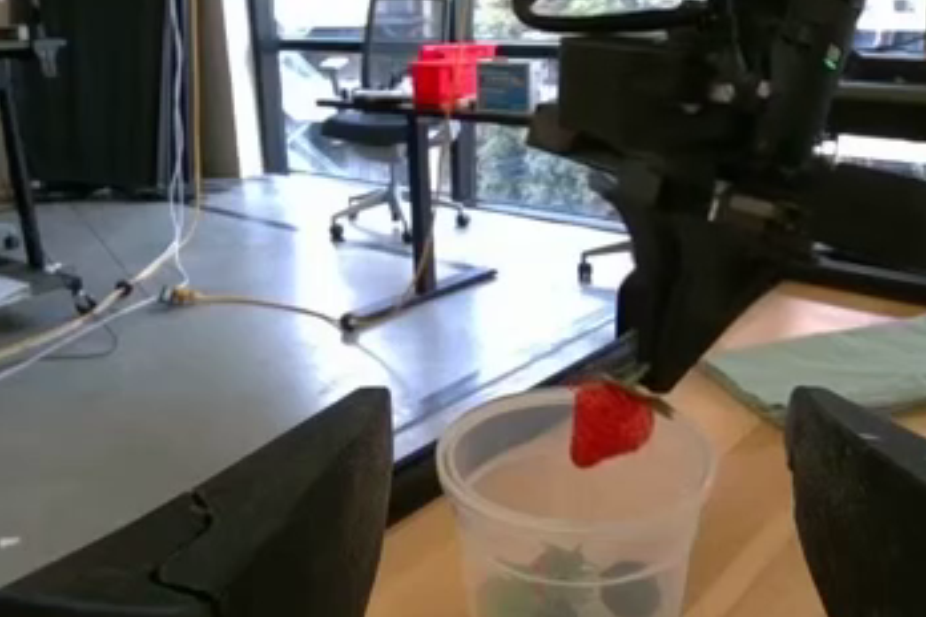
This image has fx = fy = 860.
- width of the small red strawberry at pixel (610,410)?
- 1.3 inches
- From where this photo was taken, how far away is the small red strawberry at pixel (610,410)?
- 13.4 inches
